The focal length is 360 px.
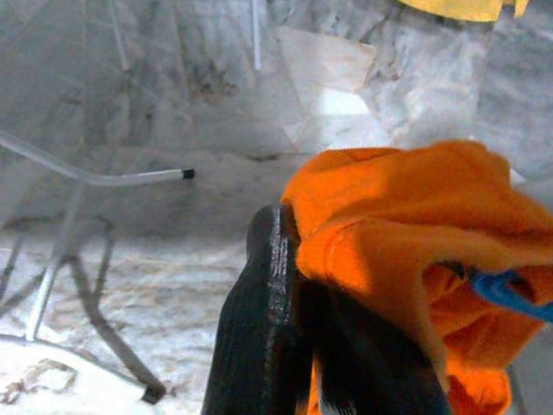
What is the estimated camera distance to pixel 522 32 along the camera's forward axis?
3.348 feet

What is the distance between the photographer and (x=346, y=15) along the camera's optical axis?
42.80 inches

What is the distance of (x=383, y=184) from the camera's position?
75mm

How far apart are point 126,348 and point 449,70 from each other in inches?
41.83

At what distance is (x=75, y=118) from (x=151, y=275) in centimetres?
51.2

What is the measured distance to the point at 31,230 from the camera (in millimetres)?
827

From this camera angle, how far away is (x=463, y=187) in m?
0.072

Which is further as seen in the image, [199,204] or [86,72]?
[86,72]

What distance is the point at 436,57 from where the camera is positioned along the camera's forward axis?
38.95 inches

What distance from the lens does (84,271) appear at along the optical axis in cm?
77.7

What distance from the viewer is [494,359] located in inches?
3.98

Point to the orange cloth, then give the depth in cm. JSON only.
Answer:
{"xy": [406, 261], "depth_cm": 5.6}

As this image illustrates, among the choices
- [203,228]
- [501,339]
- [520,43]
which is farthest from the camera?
[520,43]

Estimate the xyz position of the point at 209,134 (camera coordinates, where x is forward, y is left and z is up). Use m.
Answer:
(0.914, 0.173, 0.189)

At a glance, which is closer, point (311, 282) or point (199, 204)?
point (311, 282)

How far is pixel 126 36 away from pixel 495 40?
110.9 cm

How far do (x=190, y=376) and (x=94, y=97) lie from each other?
0.787m

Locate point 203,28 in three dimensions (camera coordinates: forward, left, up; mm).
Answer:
(1090, 229, 558)
